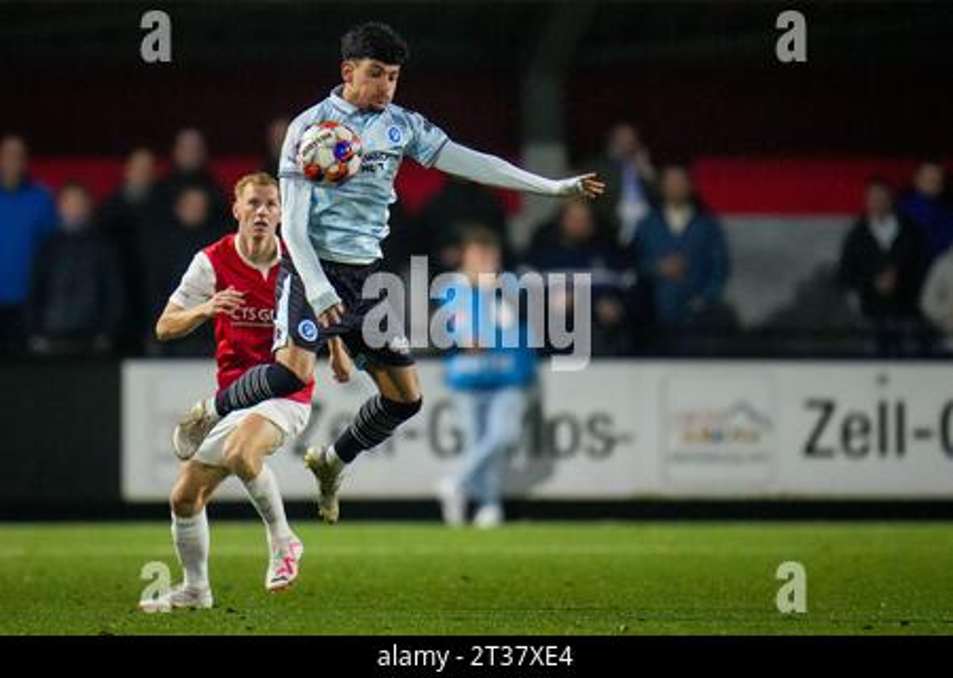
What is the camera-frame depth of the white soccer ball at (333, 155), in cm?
969.5
